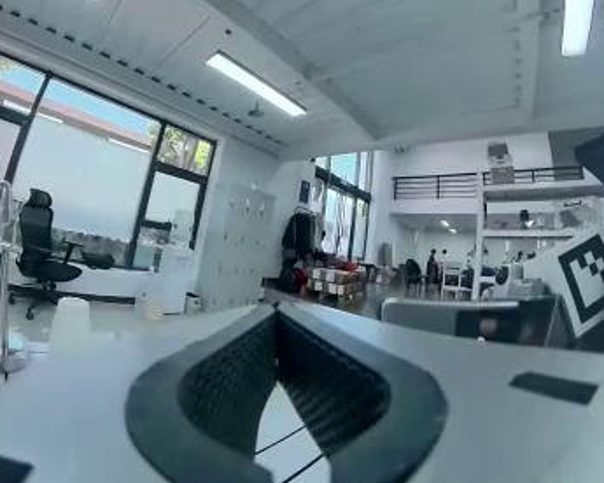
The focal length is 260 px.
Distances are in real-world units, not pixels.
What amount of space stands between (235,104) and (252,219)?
169.3 centimetres

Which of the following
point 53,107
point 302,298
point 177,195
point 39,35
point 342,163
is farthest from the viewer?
point 342,163

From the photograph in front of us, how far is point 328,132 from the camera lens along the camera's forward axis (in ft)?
12.57

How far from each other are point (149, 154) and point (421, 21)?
3.54 m

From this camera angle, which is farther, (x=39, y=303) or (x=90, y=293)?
(x=90, y=293)

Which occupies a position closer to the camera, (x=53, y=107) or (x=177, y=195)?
(x=53, y=107)

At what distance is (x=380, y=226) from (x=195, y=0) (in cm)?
511.6

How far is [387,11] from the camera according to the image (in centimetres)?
144.3

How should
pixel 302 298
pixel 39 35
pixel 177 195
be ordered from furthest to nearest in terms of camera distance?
pixel 302 298 > pixel 177 195 > pixel 39 35

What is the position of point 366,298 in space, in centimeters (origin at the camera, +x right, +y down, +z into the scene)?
(112.2, 100.6, 472.3)

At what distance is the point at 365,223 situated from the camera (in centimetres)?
569.1

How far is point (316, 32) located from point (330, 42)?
0.18 metres

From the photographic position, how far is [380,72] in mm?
2220

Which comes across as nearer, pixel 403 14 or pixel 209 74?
pixel 403 14

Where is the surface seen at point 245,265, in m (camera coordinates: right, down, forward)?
(-0.804, 0.360, 3.853)

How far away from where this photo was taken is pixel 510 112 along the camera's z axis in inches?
94.35

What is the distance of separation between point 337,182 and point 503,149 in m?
3.36

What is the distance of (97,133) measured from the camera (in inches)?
100.01

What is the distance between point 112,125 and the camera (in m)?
2.67

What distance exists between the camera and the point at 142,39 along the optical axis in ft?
6.03

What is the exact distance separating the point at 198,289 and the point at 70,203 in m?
2.01

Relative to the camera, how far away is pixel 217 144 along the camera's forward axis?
3.78m

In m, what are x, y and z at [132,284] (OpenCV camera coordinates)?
(-2.059, 0.626, 2.949)
